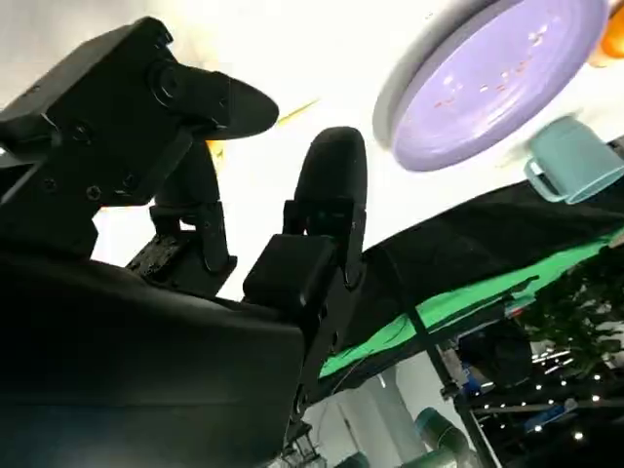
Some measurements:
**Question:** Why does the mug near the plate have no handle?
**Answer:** The mug does actually have a handle.

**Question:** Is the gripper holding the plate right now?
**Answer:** No, it isn't holding it.

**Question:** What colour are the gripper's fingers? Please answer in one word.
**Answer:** Black

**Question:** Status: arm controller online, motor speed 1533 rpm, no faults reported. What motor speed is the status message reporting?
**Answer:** 1533 rpm

**Question:** how much further is the teal mug near x=575, y=161 than the point at x=243, y=19 from the cam
**Answer:** approximately 0.266 m

